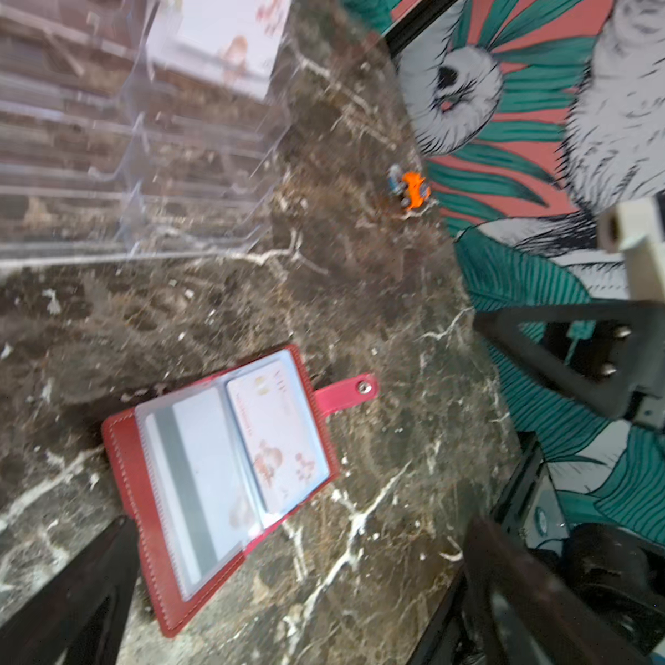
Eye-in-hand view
What distance is the card at (272, 414) from the robot's fingertips (inches)?
6.7 inches.
